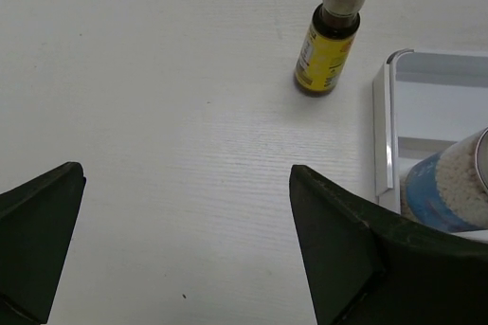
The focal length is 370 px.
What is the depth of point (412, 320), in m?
0.064
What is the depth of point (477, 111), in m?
0.349
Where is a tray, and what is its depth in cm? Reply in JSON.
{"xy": [435, 98], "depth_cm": 35.8}
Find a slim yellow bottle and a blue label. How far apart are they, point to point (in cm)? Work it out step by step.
Slim yellow bottle: pixel (335, 18), depth: about 27.4 cm
Blue label: pixel (426, 205), depth: about 26.6 cm
Gap in the image plane: about 15.1 cm
Depth gap = 27.4 - 26.6 = 0.8 cm
Total distance = sqrt(gap in the image plane^2 + depth gap^2) = sqrt(15.1^2 + 0.8^2) = 15.1 cm
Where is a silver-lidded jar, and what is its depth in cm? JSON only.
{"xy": [454, 192], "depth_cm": 22.9}
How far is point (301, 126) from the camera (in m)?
0.373
